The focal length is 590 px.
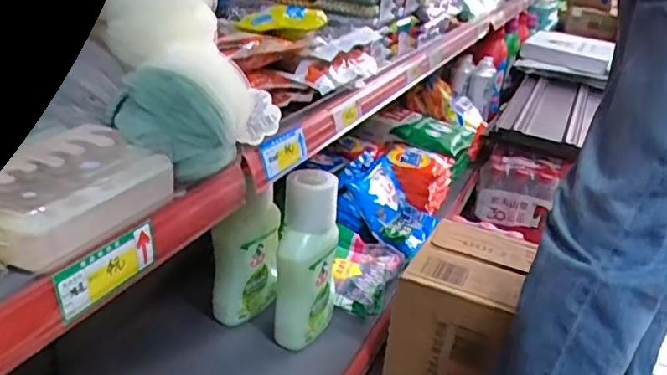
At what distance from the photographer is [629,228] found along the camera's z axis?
0.66m

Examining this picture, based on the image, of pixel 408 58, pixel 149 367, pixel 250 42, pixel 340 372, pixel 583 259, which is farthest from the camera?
pixel 408 58

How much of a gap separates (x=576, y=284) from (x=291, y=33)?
0.43 metres

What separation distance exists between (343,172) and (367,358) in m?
0.44

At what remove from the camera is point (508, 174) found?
1459 millimetres

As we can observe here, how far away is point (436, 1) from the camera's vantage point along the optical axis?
1.07 metres

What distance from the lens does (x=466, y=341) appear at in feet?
2.63

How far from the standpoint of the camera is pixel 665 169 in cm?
63.3

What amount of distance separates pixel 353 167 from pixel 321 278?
0.38 metres

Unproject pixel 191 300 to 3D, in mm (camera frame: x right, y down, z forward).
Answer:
(-231, 185, 955)

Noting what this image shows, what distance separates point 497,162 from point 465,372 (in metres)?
0.75

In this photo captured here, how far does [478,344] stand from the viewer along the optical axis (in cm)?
80.0

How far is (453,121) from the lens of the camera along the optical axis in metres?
1.56

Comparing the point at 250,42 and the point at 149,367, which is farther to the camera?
the point at 149,367

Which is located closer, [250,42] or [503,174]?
[250,42]

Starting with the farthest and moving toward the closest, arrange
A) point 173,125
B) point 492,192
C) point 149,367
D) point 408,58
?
point 492,192 > point 408,58 > point 149,367 > point 173,125

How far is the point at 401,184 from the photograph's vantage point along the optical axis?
1.25 metres

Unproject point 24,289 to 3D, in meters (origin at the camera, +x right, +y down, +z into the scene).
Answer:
(-0.191, 0.063, 0.364)

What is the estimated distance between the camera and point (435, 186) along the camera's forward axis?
1.29 meters

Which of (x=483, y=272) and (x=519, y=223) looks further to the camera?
(x=519, y=223)

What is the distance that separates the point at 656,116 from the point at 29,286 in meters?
0.72

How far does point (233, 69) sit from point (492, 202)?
1060 mm

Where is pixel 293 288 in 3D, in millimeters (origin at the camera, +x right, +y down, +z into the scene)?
(-59, 150, 872)
